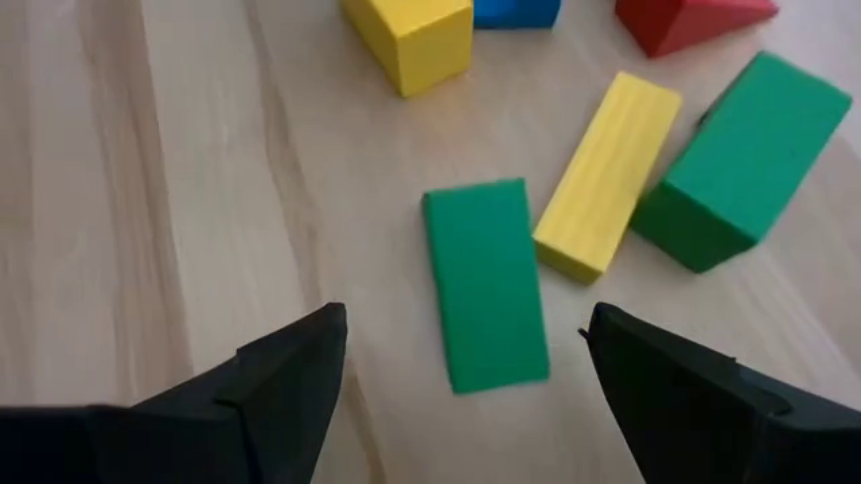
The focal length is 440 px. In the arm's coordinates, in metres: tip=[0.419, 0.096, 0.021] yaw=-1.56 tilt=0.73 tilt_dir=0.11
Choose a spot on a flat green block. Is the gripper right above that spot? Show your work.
Flat green block: at (486, 281)
Going straight down, the gripper lands at: (476, 330)
Gap right in the image: about 0.003 m
Gap up in the image: about 0.014 m
Image right, in the arm's axes = (cos(yaw), sin(yaw)) = (cos(-1.56), sin(-1.56)) = (0.011, -1.000)
Image up, in the arm's axes = (-sin(yaw), cos(yaw)) = (1.000, 0.011)
Move = gap right * image right + gap up * image up = 0.003 * (0.011, -1.000) + 0.014 * (1.000, 0.011) = (0.014, -0.003) m
Target = tip + move = (0.419, 0.096) + (0.014, -0.003) = (0.433, 0.093) m
Length of the move = sqrt(0.014^2 + (-0.003)^2) = 0.014 m
Lined up (within 0.02 m)? 0.014 < 0.02, so yes
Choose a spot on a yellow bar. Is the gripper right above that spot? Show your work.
Yellow bar: at (607, 175)
Going straight down, the gripper lands at: (476, 330)
Gap right in the image: about 0.044 m
Gap up in the image: about 0.049 m
Image right, in the arm's axes = (cos(yaw), sin(yaw)) = (cos(-1.56), sin(-1.56)) = (0.011, -1.000)
Image up, in the arm's axes = (-sin(yaw), cos(yaw)) = (1.000, 0.011)
Move = gap right * image right + gap up * image up = 0.044 * (0.011, -1.000) + 0.049 * (1.000, 0.011) = (0.049, -0.043) m
Target = tip + move = (0.419, 0.096) + (0.049, -0.043) = (0.468, 0.053) m
Length of the move = sqrt(0.049^2 + (-0.043)^2) = 0.065 m
Lined up (within 0.02 m)? 0.065 >= 0.02, so no
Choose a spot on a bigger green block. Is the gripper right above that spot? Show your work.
Bigger green block: at (740, 153)
Going straight down, the gripper lands at: (476, 330)
Gap right in the image: about 0.076 m
Gap up in the image: about 0.046 m
Image right, in the arm's axes = (cos(yaw), sin(yaw)) = (cos(-1.56), sin(-1.56)) = (0.011, -1.000)
Image up, in the arm's axes = (-sin(yaw), cos(yaw)) = (1.000, 0.011)
Move = gap right * image right + gap up * image up = 0.076 * (0.011, -1.000) + 0.046 * (1.000, 0.011) = (0.047, -0.075) m
Target = tip + move = (0.419, 0.096) + (0.047, -0.075) = (0.466, 0.021) m
Length of the move = sqrt(0.047^2 + (-0.075)^2) = 0.089 m
Lined up (within 0.02 m)? 0.089 >= 0.02, so no
